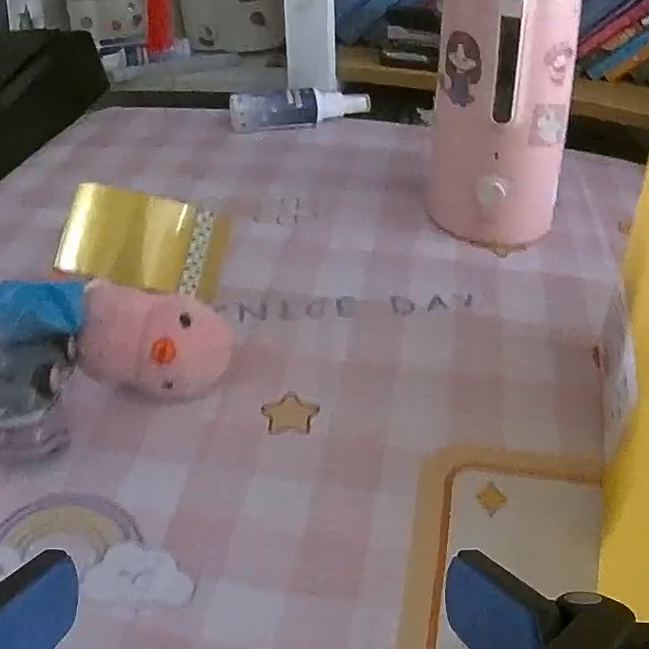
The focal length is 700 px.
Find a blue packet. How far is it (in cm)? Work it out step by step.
Location: (32, 307)
Edges: (29, 280), (31, 341)
Size in pixels = √((31 − 29)² + (341 − 280)²) = 61 px
Physical size ≈ 2.7 cm
Distance = focal length × physical size ÷ size in pixels = 700 × 2.7 ÷ 61 = 31.0 cm
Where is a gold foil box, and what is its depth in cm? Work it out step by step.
Location: (142, 239)
Edges: (65, 223), (224, 258)
Size in pixels = √((224 − 65)² + (258 − 223)²) = 163 px
Physical size ≈ 7.9 cm
Distance = focal length × physical size ÷ size in pixels = 700 × 7.9 ÷ 163 = 33.9 cm
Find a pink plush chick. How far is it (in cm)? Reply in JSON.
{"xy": [154, 346], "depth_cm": 30.3}
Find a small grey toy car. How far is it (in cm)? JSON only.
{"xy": [14, 389], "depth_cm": 27.5}
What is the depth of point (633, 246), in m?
0.290
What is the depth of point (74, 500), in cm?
28.9
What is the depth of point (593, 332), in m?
0.354
